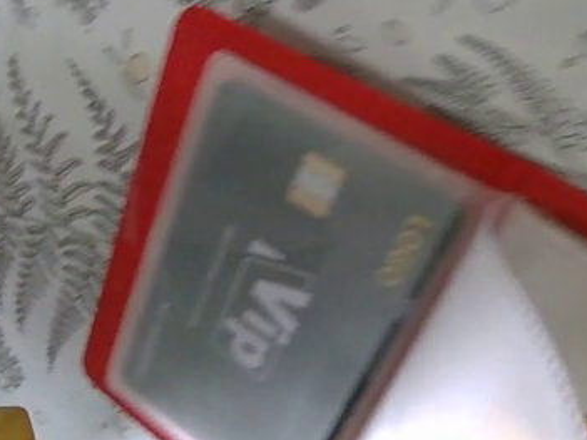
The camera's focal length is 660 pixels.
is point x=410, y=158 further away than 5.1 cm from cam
yes
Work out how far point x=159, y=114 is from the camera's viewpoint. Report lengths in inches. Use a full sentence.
The distance between the lens and point x=159, y=114 is 5.9 in.
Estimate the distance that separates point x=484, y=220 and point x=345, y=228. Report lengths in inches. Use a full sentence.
In the real scene, point x=484, y=220 and point x=345, y=228 are separated by 1.0 in, point to point.
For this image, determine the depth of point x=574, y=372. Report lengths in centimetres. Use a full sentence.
Point x=574, y=372 appears at a camera distance of 11.4 cm.
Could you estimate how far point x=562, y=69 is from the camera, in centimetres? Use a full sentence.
Seen from the camera, point x=562, y=69 lies at a depth of 11.0 cm.
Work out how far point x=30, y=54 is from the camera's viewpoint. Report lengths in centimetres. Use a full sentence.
From where the picture was taken, point x=30, y=54 is about 18.9 cm away.
